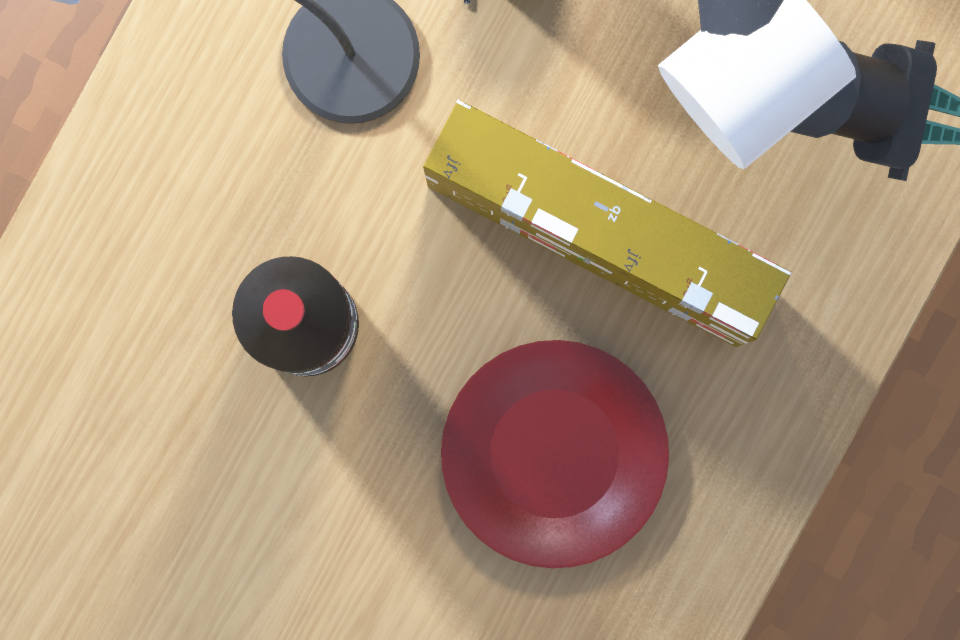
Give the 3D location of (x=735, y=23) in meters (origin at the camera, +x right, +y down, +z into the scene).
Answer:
(0.180, -0.208, 2.244)

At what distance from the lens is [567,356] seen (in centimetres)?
265.5

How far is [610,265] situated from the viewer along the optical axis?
97.69 inches

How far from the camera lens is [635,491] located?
104.54 inches

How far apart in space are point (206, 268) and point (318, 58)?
0.654 feet

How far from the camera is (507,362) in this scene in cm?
265.4

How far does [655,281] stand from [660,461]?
0.778 feet

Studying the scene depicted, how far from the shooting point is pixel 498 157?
2.47 metres

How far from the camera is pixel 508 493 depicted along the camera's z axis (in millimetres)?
2664

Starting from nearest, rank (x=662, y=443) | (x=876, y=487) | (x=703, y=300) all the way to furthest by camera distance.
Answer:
1. (x=703, y=300)
2. (x=662, y=443)
3. (x=876, y=487)

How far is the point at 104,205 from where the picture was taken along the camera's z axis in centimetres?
267.8

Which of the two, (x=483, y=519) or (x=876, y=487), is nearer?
(x=483, y=519)

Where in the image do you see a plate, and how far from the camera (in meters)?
(555, 454), 2.666 meters

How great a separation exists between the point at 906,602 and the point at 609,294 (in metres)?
0.93

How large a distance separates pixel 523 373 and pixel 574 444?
0.07 metres

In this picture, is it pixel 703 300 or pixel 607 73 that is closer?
pixel 703 300

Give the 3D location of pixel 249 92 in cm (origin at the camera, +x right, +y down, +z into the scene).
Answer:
(-19.4, -19.1, 268.1)

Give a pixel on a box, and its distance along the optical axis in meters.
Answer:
(603, 226), 2.465 meters

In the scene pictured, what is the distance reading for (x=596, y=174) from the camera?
246.7 cm
